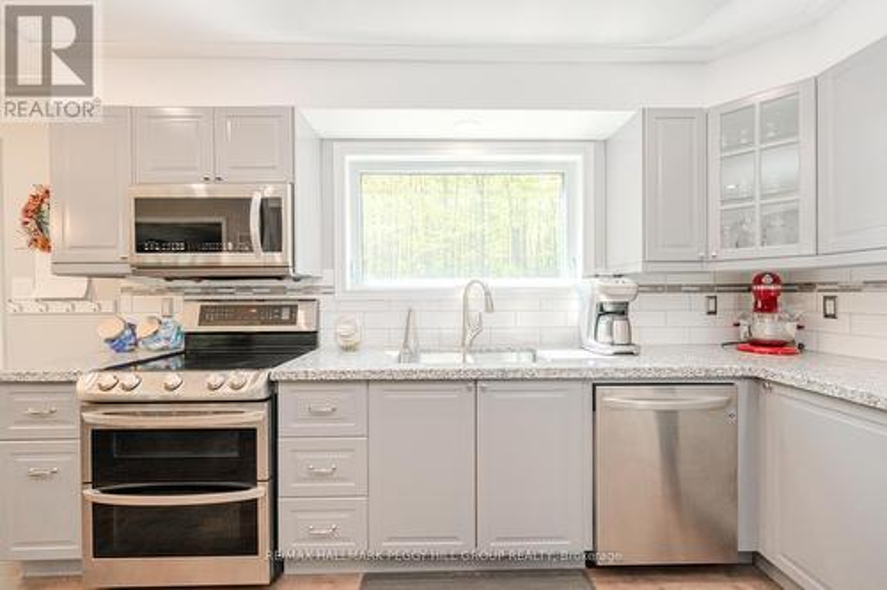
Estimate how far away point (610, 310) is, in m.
2.48
